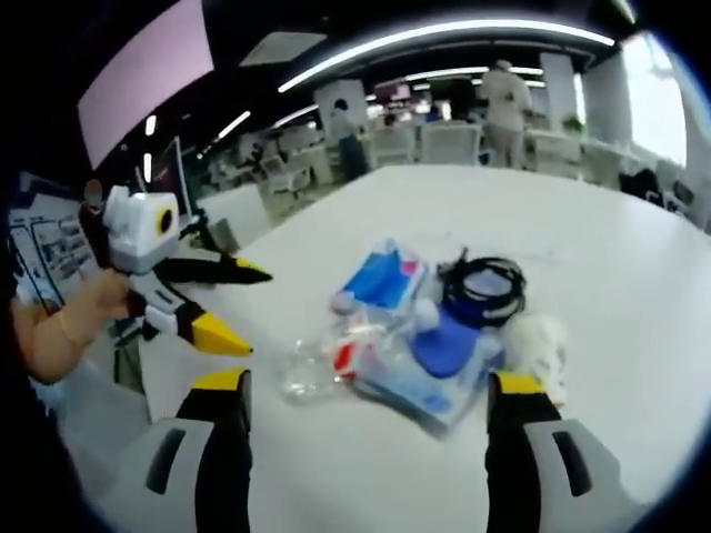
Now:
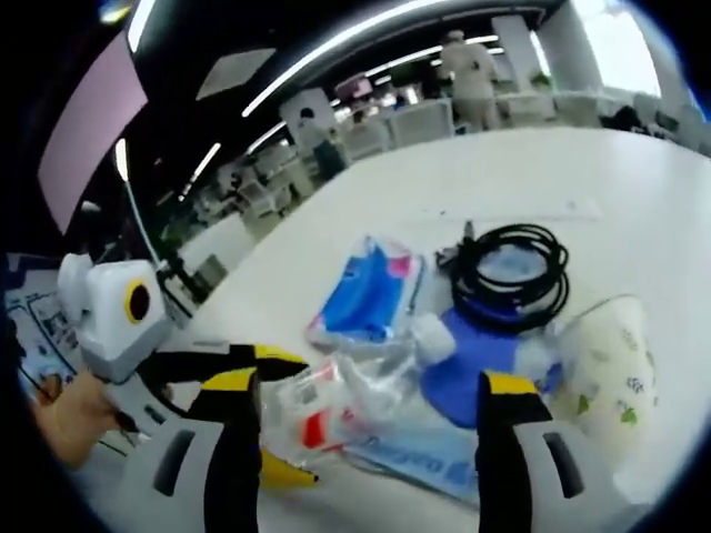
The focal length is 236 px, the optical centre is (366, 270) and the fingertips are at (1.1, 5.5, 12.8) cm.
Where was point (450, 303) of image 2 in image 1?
[440, 298]
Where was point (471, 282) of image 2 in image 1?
[457, 289]
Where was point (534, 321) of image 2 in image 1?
[494, 322]
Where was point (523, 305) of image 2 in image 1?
[489, 311]
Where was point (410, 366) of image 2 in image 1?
[406, 330]
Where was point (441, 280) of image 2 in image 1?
[437, 282]
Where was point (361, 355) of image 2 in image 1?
[375, 317]
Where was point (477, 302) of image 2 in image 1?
[459, 303]
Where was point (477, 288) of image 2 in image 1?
[461, 294]
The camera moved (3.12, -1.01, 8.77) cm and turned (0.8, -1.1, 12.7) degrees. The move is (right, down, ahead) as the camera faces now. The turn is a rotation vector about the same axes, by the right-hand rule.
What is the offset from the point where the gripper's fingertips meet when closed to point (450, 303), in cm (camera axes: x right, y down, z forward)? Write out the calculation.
In image 1: (440, 298)
Lens distortion: too large to triangulate
Depth ≈ 18.9 cm
Right of the camera ≈ 7.1 cm
Down from the camera ≈ 2.8 cm
Offset = (right, down, depth) − fingertips = (7.1, 2.8, 18.9) − (1.1, 5.5, 12.8) = (6.0, -2.7, 6.1) cm
Between the fingers? no
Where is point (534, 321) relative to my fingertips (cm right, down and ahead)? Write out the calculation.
In image 1: (494, 322)
Lens distortion: too large to triangulate
Depth ≈ 13.5 cm
Right of the camera ≈ 12.1 cm
Down from the camera ≈ 3.7 cm
Offset = (right, down, depth) − fingertips = (12.1, 3.7, 13.5) − (1.1, 5.5, 12.8) = (11.0, -1.8, 0.7) cm
Between the fingers? no
